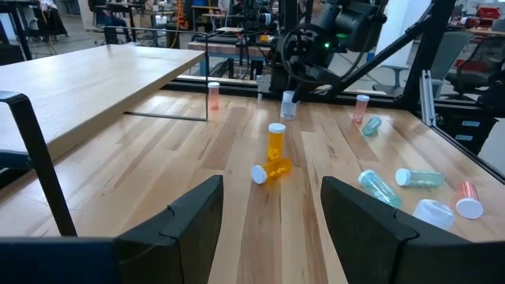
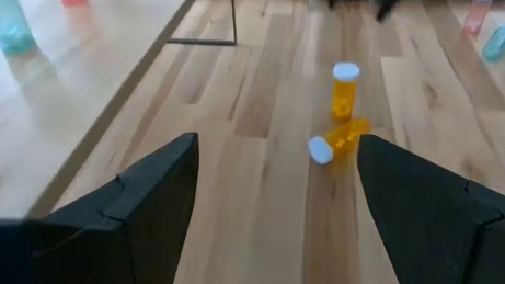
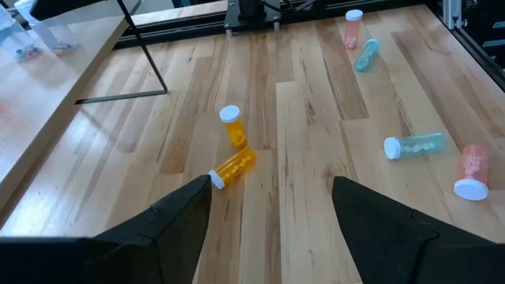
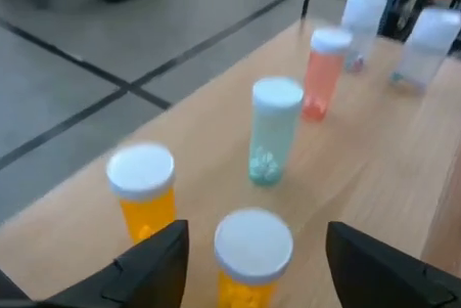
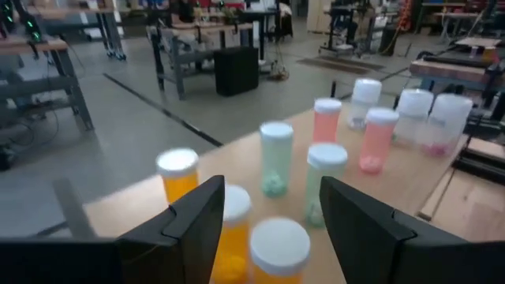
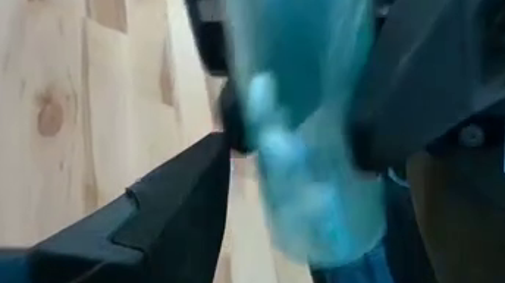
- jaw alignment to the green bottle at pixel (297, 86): 0.8 cm left; 2.4 cm up
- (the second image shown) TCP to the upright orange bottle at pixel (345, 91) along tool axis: 25.6 cm
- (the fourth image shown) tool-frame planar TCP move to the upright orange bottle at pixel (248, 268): 0.5 cm left; 0.7 cm down
